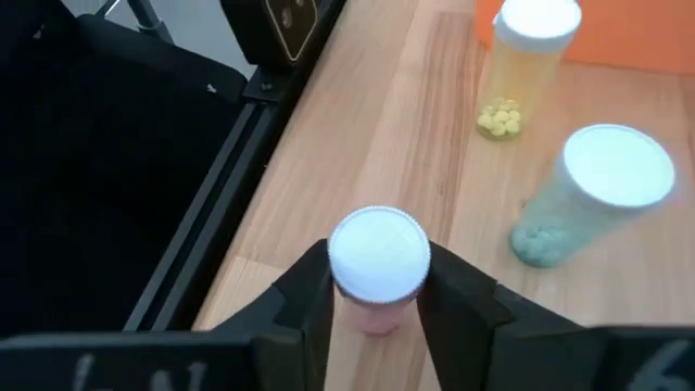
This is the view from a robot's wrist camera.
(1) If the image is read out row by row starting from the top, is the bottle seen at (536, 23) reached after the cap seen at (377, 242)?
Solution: No.
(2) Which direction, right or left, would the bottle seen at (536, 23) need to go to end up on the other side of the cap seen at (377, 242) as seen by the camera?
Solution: Left.
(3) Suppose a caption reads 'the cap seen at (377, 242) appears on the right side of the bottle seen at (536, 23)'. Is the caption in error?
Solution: Yes.
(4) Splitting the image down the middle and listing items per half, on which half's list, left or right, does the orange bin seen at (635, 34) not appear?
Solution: Left.
